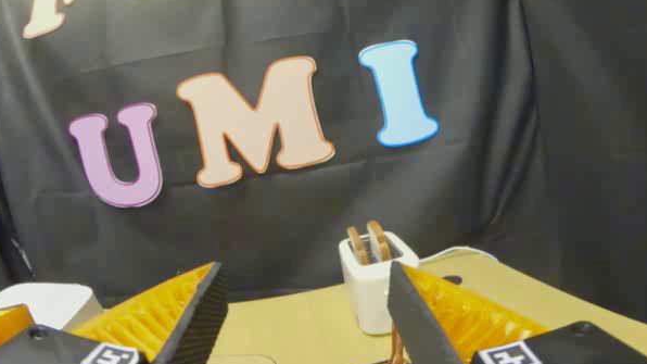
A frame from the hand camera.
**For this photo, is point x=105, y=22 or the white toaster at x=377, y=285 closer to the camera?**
white toaster at x=377, y=285

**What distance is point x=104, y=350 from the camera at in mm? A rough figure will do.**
68

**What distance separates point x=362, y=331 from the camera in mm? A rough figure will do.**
624

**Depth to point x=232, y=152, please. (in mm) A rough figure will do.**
868

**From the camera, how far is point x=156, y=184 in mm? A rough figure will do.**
849

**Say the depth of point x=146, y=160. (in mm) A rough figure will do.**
834

